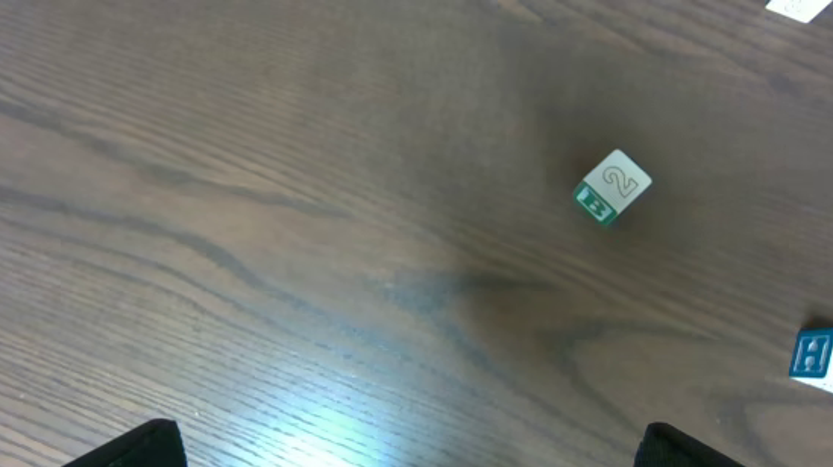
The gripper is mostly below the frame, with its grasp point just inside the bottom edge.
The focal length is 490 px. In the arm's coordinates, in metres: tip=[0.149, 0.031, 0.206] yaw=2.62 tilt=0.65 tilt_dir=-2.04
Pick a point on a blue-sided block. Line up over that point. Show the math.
Blue-sided block: pixel (817, 340)
Spot straight below the gripper: (415, 393)
Error right in the picture ≈ 0.236 m
Error up in the picture ≈ 0.032 m
Picture right, in the arm's axes = (cos(yaw), sin(yaw)) = (cos(2.62), sin(2.62)) = (-0.867, 0.498)
Picture up, in the arm's axes = (-sin(yaw), cos(yaw)) = (-0.498, -0.867)
Move = error right * picture right + error up * picture up = 0.236 * (-0.867, 0.498) + 0.032 * (-0.498, -0.867) = (-0.221, 0.090) m
Goal = tip + move = (0.149, 0.031) + (-0.221, 0.090) = (-0.072, 0.121) m
Distance to move = sqrt((-0.221)^2 + 0.090^2) = 0.239 m
Already lined up (within 0.02 m)? 0.239 >= 0.02, so no
